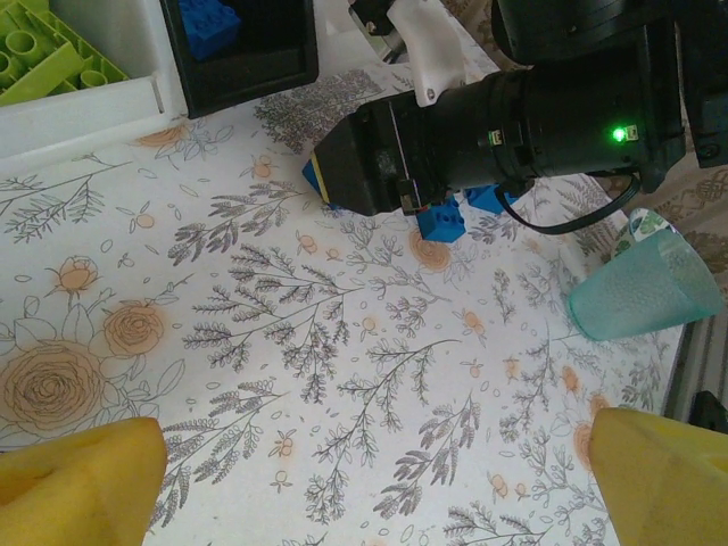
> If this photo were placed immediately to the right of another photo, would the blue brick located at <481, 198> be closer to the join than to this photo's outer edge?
no
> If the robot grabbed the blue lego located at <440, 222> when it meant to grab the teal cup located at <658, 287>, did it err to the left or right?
left
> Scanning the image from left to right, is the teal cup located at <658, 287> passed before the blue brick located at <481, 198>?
no
